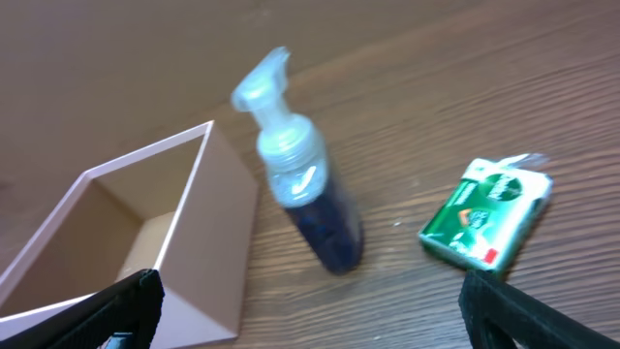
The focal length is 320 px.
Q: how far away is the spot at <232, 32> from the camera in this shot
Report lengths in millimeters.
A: 565 mm
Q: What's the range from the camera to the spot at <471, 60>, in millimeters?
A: 412 mm
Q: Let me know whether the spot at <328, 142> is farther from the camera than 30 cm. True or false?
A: True
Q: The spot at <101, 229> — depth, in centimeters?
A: 37.6 cm
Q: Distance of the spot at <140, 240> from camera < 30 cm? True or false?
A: False
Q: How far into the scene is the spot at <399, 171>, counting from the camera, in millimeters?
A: 323 mm
